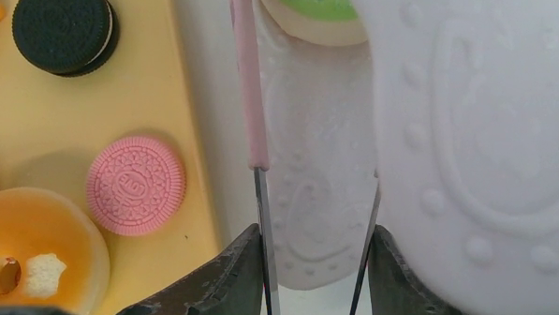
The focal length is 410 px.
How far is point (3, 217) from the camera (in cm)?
15.6
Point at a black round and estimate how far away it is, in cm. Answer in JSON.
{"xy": [63, 16], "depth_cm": 18.5}
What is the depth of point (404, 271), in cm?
9.8
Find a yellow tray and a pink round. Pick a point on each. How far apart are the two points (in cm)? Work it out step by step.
Yellow tray: at (33, 120), depth: about 19.1 cm
Pink round: at (135, 178), depth: about 17.8 cm
Difference across the image: about 6.2 cm
Depth difference = 19.1 - 17.8 = 1.3 cm
Distance = sqrt(difference across the image^2 + depth difference^2) = sqrt(6.2^2 + 1.3^2) = 6.3 cm
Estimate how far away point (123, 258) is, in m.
0.180
